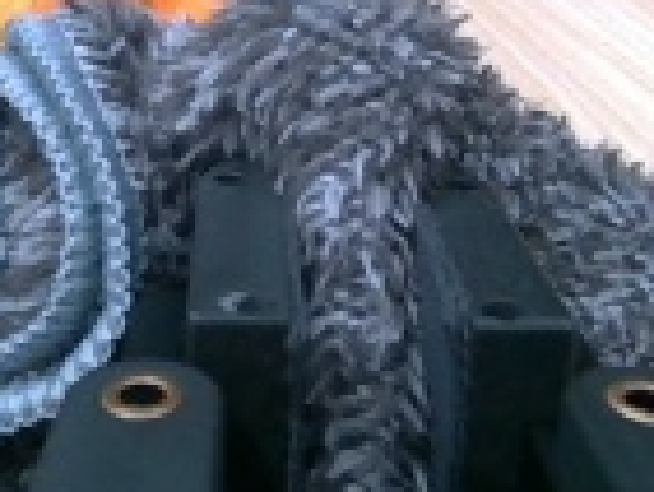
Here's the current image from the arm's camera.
distance camera to the grey cloth at pixel (415,183): 9.1 cm
distance camera to pixel (132,192): 8.9 cm
distance camera to pixel (132,364): 7.1 cm
distance camera to pixel (122,285): 8.6 cm
